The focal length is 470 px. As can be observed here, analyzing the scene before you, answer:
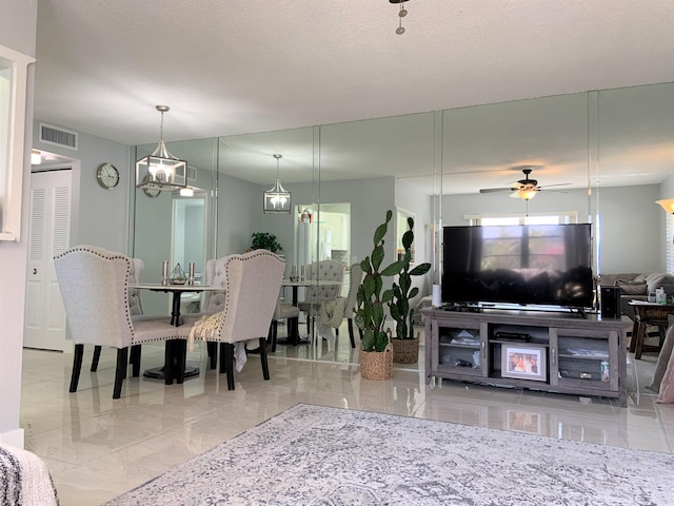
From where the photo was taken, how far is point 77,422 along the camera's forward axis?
2.87m

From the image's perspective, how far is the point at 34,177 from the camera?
5609 millimetres

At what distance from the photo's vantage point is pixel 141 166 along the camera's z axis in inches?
162

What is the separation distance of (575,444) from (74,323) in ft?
11.2

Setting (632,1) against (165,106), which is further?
(165,106)

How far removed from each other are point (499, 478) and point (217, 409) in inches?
72.4

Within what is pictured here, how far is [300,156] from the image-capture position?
5.08 m

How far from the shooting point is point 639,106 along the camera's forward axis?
12.6ft

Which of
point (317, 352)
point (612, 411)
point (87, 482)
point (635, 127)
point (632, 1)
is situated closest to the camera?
point (87, 482)

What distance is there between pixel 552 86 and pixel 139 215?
4.80 m

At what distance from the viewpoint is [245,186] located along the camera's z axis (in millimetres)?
5367

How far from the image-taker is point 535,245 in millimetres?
3805

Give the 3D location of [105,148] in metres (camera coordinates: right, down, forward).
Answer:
(-2.76, -1.25, 5.66)

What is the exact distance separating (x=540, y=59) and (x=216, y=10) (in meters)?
2.15

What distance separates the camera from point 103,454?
93.0 inches

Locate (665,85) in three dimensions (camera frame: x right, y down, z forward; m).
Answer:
(2.54, -1.29, 3.68)

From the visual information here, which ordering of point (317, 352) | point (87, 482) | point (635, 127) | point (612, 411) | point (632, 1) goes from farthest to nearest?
point (317, 352), point (635, 127), point (612, 411), point (632, 1), point (87, 482)

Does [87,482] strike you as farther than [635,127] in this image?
No

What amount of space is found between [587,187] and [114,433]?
3.89 m

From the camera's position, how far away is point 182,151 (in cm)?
566

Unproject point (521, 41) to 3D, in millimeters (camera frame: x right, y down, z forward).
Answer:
(1154, -1319, 2967)

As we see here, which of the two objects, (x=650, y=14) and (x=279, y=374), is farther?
(x=279, y=374)

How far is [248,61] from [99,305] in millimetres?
2012
